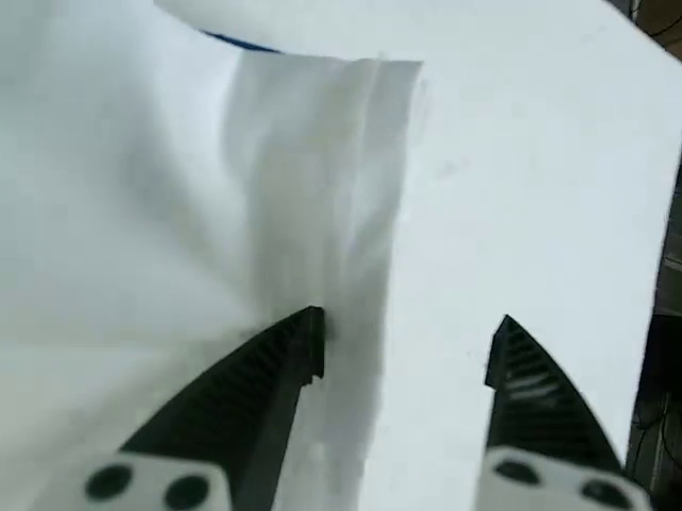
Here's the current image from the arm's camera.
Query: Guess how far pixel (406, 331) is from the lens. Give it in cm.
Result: approx. 25.5 centimetres
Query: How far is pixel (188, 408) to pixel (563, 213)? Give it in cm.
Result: approx. 27.7 centimetres
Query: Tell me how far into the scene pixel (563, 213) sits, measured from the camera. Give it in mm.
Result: approx. 307 millimetres
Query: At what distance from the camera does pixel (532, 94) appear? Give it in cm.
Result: approx. 29.5 centimetres
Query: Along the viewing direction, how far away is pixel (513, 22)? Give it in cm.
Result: approx. 28.8 centimetres
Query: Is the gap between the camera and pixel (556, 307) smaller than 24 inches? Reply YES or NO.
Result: YES
